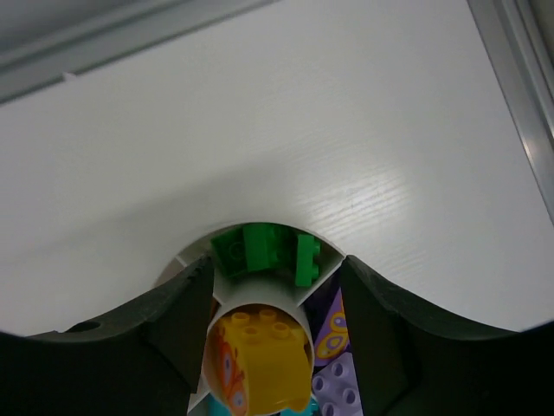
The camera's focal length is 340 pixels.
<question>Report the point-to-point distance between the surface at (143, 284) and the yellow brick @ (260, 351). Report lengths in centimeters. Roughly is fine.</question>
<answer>18</answer>
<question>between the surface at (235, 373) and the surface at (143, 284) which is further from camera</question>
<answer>surface at (143, 284)</answer>
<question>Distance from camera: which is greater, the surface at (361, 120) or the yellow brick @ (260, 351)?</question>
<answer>surface at (361, 120)</answer>
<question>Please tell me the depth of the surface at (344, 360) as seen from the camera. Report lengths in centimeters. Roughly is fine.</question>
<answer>20</answer>
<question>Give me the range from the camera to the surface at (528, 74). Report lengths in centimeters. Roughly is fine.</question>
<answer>31</answer>
